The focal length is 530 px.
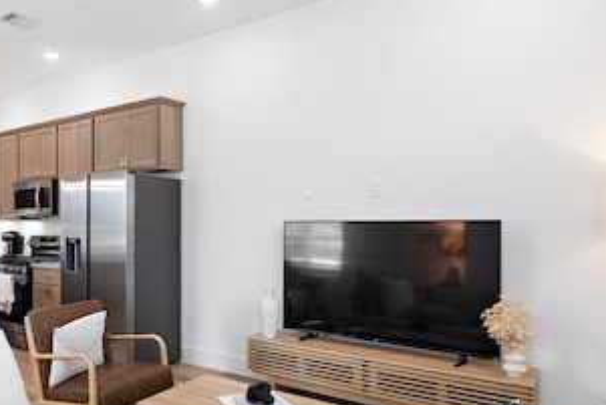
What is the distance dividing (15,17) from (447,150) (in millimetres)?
3592

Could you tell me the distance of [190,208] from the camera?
4914mm

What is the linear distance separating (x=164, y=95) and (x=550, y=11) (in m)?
3.22

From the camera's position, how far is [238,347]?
456cm

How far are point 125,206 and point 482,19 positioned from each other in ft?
9.91

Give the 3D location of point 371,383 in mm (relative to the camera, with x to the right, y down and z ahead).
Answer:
(411, 1198, 3607)

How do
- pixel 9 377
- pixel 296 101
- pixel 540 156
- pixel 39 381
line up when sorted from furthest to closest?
pixel 296 101 → pixel 540 156 → pixel 39 381 → pixel 9 377

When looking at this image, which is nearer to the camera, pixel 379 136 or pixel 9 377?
pixel 9 377

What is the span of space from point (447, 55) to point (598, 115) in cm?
97

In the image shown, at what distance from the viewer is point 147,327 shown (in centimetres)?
450

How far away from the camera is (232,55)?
4.72 m

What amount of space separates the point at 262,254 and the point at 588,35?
264 centimetres

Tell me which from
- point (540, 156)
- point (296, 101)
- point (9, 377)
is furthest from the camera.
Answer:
point (296, 101)

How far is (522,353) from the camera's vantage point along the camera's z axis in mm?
3537

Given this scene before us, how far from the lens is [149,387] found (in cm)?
299

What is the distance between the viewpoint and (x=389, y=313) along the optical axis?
378cm

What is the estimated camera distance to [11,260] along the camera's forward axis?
5442 millimetres

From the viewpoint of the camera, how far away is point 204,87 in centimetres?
486

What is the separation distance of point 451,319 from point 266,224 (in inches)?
64.4

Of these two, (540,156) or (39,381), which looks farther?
(540,156)

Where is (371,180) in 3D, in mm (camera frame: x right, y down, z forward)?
(458, -161, 4086)

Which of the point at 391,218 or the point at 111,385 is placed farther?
the point at 391,218

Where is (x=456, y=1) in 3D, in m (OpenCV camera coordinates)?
(0.97, -1.35, 3.84)
